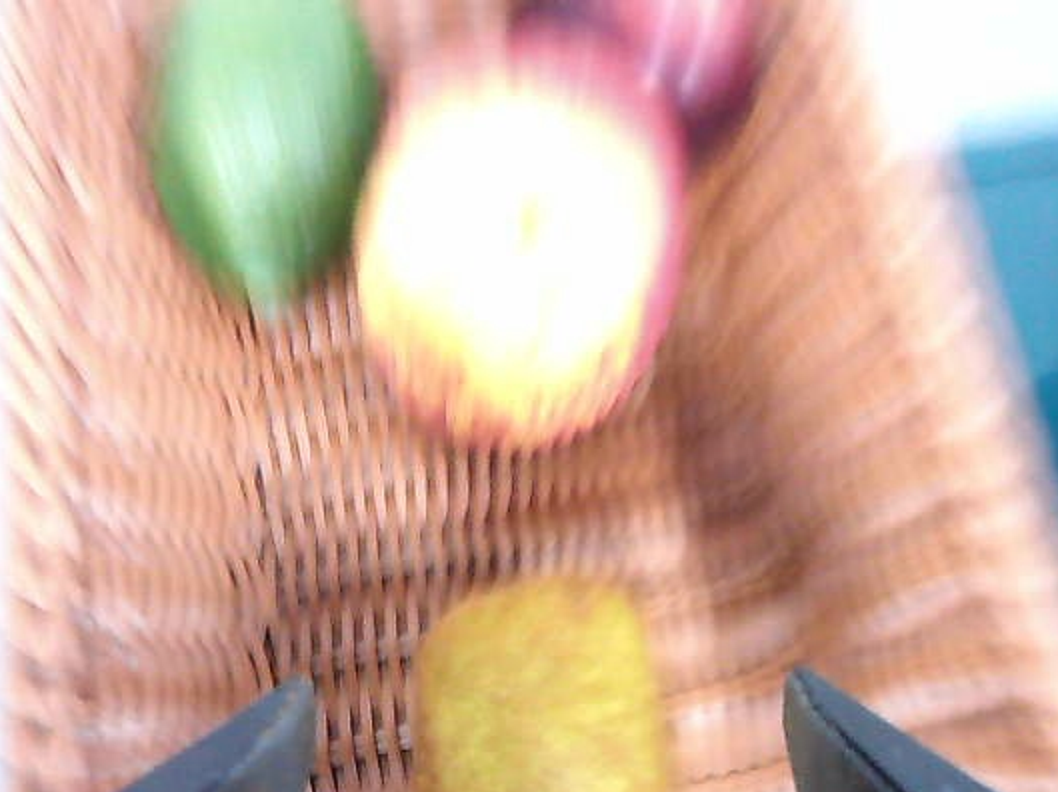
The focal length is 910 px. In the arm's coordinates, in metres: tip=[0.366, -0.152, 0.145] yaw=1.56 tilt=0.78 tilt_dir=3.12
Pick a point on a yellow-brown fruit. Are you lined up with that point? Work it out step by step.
Yellow-brown fruit: at (543, 759)
Where the gripper would land if lowered vertically: (554, 754)
Offset right in the picture ≈ -0.002 m
Offset up in the picture ≈ -0.001 m
Picture right, in the arm's axes = (cos(yaw), sin(yaw)) = (cos(1.56), sin(1.56)) = (0.011, 1.000)
Picture up, in the arm's axes = (-sin(yaw), cos(yaw)) = (-1.000, 0.011)
Move = offset right * picture right + offset up * picture up = -0.002 * (0.011, 1.000) + (-0.001) * (-1.000, 0.011) = (0.001, -0.002) m
Goal = tip + move = (0.366, -0.152) + (0.001, -0.002) = (0.367, -0.154) m
Distance to move = sqrt(0.001^2 + (-0.002)^2) = 0.002 m
Lined up (within 0.02 m)? 0.002 < 0.02, so yes
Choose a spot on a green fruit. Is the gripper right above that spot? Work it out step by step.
Green fruit: at (263, 143)
Where the gripper would land if lowered vertically: (554, 754)
Offset right in the picture ≈ -0.066 m
Offset up in the picture ≈ 0.132 m
Picture right, in the arm's axes = (cos(yaw), sin(yaw)) = (cos(1.56), sin(1.56)) = (0.011, 1.000)
Picture up, in the arm's axes = (-sin(yaw), cos(yaw)) = (-1.000, 0.011)
Move = offset right * picture right + offset up * picture up = -0.066 * (0.011, 1.000) + 0.132 * (-1.000, 0.011) = (-0.133, -0.065) m
Goal = tip + move = (0.366, -0.152) + (-0.133, -0.065) = (0.233, -0.217) m
Distance to move = sqrt((-0.133)^2 + (-0.065)^2) = 0.148 m
Lined up (within 0.02 m)? 0.148 >= 0.02, so no
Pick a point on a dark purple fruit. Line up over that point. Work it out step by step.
Dark purple fruit: at (699, 51)
Where the gripper would land if lowered vertically: (554, 754)
Offset right in the picture ≈ 0.033 m
Offset up in the picture ≈ 0.155 m
Picture right, in the arm's axes = (cos(yaw), sin(yaw)) = (cos(1.56), sin(1.56)) = (0.011, 1.000)
Picture up, in the arm's axes = (-sin(yaw), cos(yaw)) = (-1.000, 0.011)
Move = offset right * picture right + offset up * picture up = 0.033 * (0.011, 1.000) + 0.155 * (-1.000, 0.011) = (-0.155, 0.035) m
Goal = tip + move = (0.366, -0.152) + (-0.155, 0.035) = (0.211, -0.117) m
Distance to move = sqrt((-0.155)^2 + 0.035^2) = 0.159 m
Lined up before the move (within 0.02 m)? 0.159 >= 0.02, so no
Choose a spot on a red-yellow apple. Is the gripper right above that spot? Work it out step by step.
Red-yellow apple: at (521, 261)
Where the gripper would land if lowered vertically: (554, 754)
Offset right in the picture ≈ -0.007 m
Offset up in the picture ≈ 0.094 m
Picture right, in the arm's axes = (cos(yaw), sin(yaw)) = (cos(1.56), sin(1.56)) = (0.011, 1.000)
Picture up, in the arm's axes = (-sin(yaw), cos(yaw)) = (-1.000, 0.011)
Move = offset right * picture right + offset up * picture up = -0.007 * (0.011, 1.000) + 0.094 * (-1.000, 0.011) = (-0.094, -0.006) m
Goal = tip + move = (0.366, -0.152) + (-0.094, -0.006) = (0.272, -0.158) m
Distance to move = sqrt((-0.094)^2 + (-0.006)^2) = 0.094 m
Lined up (within 0.02 m)? 0.094 >= 0.02, so no
